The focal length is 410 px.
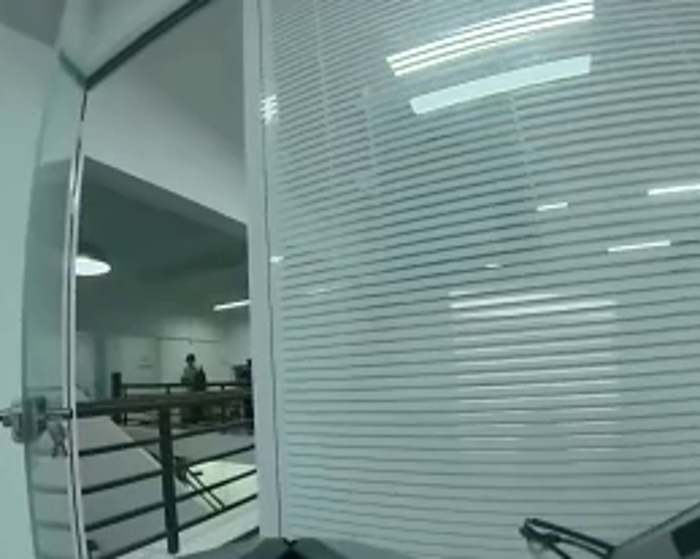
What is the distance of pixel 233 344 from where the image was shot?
11.729 ft

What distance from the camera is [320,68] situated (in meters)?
0.96

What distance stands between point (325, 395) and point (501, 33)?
842mm

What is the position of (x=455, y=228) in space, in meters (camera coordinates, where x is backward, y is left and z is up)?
(-0.780, -0.200, 0.098)

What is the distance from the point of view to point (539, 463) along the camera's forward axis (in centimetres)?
65.2

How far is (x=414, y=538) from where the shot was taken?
69.8 cm

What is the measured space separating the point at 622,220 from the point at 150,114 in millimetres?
2316

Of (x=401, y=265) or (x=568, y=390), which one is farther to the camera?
(x=401, y=265)

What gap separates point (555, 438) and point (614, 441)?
10.0 centimetres

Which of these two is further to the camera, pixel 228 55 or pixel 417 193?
pixel 228 55

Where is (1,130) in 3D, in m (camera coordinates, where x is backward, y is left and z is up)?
(-1.123, 1.228, 0.586)

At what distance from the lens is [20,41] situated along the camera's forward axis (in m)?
1.22

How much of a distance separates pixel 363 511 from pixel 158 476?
1.52 meters

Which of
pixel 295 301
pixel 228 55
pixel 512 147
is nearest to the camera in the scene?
pixel 512 147

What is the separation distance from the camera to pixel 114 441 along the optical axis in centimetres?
162.5

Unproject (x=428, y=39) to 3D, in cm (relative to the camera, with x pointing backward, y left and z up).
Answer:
(-86.4, -18.6, 53.4)

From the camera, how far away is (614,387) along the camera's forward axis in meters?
0.63

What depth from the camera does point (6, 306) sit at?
1.07 metres

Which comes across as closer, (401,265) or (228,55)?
(401,265)

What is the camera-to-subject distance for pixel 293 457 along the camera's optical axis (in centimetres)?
80.9

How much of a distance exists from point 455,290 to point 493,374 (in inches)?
6.51

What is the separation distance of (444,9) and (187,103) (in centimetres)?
209.1

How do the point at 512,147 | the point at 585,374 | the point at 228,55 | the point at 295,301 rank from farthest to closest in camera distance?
the point at 228,55 → the point at 295,301 → the point at 512,147 → the point at 585,374
